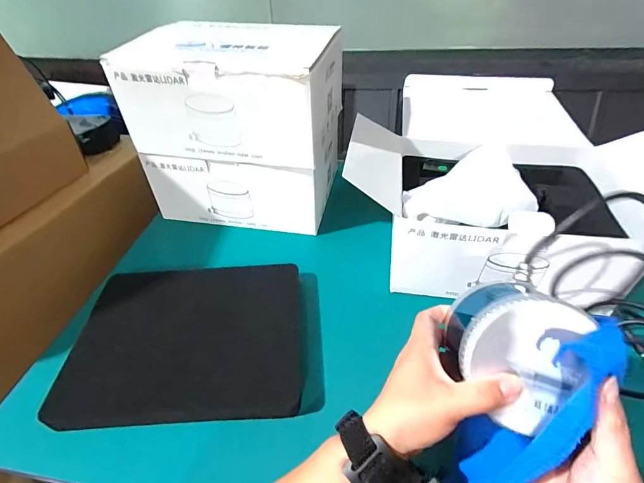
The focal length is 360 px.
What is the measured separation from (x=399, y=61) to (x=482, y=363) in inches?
34.52

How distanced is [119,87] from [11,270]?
27.1 cm

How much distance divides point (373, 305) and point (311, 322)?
0.08 metres

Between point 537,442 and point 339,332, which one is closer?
point 537,442

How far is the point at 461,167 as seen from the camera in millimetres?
446

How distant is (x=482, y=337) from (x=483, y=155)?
10.46 inches

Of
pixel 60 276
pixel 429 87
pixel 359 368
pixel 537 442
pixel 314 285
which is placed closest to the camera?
pixel 537 442

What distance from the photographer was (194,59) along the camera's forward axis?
42.7cm

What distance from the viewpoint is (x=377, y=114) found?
0.93 meters

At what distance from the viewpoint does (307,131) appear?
448mm

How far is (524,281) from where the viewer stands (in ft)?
1.03

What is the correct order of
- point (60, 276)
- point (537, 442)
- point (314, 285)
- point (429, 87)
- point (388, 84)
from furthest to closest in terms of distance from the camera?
point (388, 84) > point (429, 87) > point (60, 276) > point (314, 285) > point (537, 442)

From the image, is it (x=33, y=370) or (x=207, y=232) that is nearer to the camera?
(x=33, y=370)

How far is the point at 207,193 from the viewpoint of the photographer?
1.837 feet

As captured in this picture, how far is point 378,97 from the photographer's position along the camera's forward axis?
92.6 centimetres

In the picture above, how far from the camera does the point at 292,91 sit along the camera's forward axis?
0.42 metres

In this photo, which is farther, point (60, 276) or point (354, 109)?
point (354, 109)

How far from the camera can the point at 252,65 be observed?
0.42 metres

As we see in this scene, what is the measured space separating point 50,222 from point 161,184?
15.7cm

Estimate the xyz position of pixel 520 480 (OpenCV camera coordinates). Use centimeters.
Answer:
(13.7, 16.5, 25.0)

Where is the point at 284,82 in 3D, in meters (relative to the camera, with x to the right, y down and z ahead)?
(-0.043, -0.181, 0.412)

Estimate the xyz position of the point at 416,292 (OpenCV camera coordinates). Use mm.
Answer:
(121, 65, 464)

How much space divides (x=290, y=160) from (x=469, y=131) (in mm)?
303
